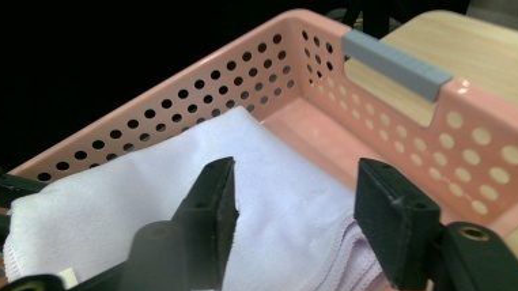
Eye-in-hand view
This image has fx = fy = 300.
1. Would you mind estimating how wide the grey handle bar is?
16 millimeters.
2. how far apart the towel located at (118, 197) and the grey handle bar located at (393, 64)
189 millimeters.
